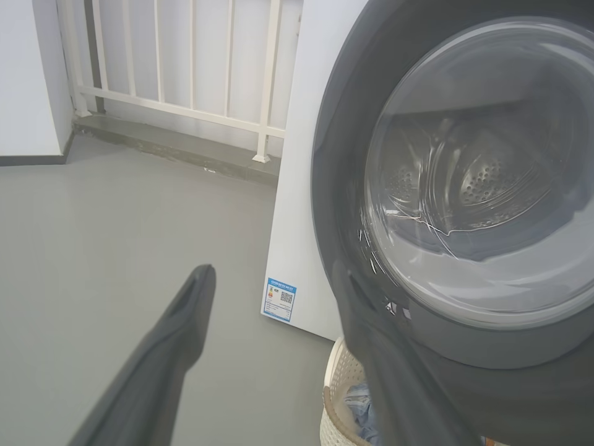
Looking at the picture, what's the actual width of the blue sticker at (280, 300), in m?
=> 0.067 m.
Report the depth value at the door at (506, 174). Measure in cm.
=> 44.7 cm.
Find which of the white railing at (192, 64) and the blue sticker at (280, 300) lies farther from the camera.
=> The white railing.
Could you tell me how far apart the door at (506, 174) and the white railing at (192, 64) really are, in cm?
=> 116.1 cm.
